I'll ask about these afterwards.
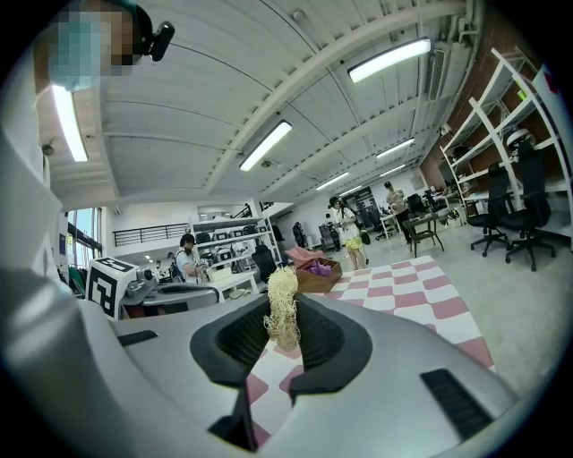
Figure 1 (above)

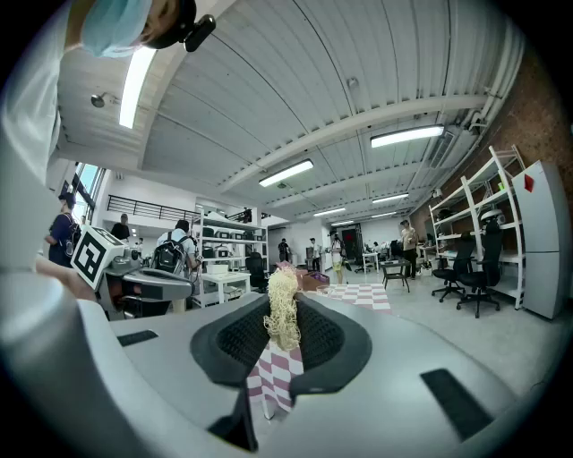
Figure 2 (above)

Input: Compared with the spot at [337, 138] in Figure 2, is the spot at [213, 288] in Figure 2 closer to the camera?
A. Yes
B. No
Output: B.
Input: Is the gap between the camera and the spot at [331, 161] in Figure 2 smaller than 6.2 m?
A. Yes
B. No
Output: A.
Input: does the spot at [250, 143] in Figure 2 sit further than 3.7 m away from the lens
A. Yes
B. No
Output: B.
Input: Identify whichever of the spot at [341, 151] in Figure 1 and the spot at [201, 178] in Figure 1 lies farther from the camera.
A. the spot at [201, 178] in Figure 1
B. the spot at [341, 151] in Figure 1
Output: B.
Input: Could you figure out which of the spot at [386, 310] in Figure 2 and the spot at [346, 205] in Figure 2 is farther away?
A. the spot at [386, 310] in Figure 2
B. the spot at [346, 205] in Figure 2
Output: B.
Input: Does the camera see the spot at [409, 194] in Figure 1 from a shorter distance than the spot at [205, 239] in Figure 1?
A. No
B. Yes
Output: A.
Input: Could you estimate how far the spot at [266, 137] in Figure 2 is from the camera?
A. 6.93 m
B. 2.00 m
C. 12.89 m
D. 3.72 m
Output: B.
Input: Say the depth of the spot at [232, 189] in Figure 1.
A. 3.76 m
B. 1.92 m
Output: A.
